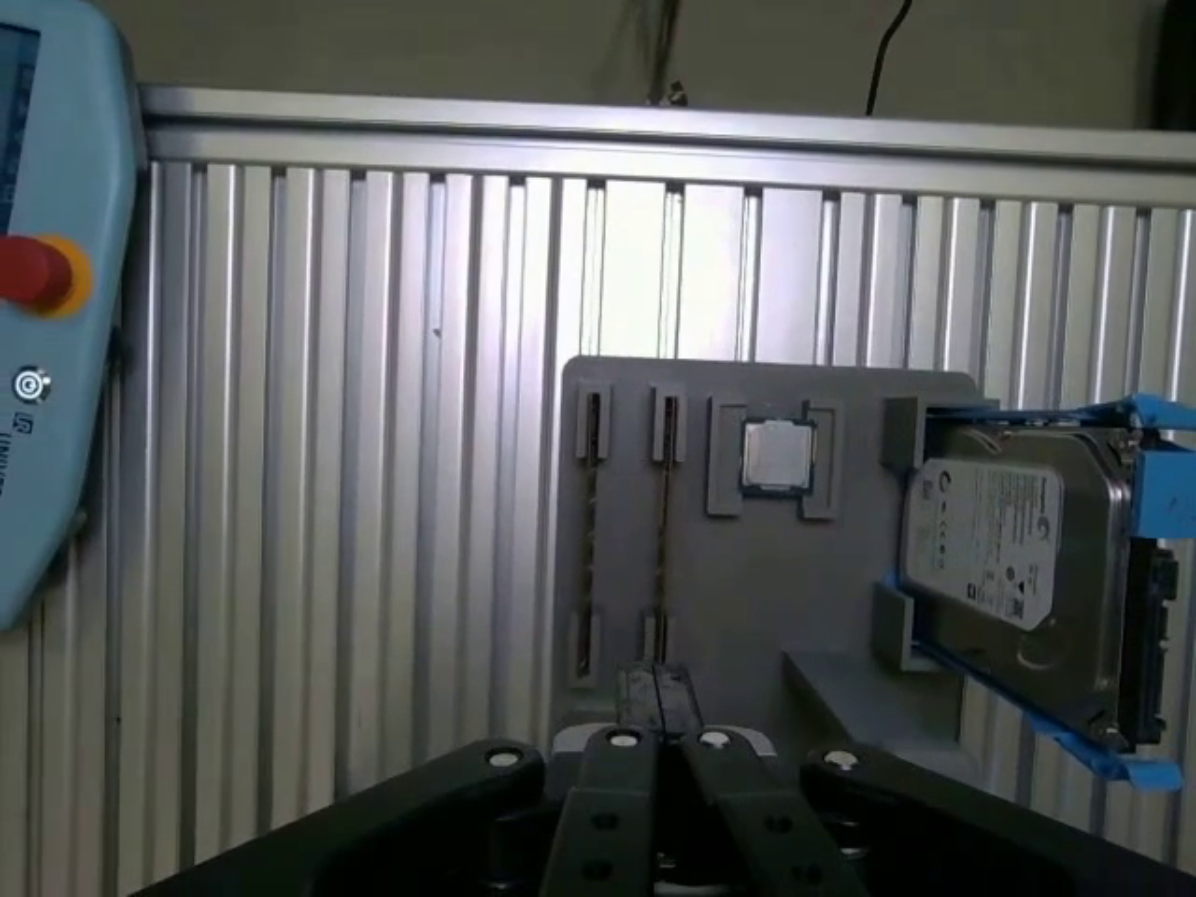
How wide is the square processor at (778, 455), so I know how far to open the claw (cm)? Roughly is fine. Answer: Close to 3 centimetres.
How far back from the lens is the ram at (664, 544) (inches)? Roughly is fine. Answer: Estimated at 14 inches.
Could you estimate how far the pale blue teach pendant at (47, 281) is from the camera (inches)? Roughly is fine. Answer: About 12 inches.
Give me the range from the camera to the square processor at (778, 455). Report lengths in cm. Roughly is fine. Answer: About 36 centimetres.
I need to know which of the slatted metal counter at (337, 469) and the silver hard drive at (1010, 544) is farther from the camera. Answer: The slatted metal counter, by depth.
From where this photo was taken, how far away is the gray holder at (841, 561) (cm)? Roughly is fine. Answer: About 37 centimetres from the camera.
